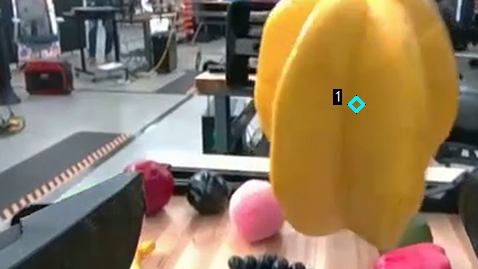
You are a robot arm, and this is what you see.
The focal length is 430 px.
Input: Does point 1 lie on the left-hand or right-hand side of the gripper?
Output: Right, judging by the image.
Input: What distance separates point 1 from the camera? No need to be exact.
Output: About 0.12 m from the camera.
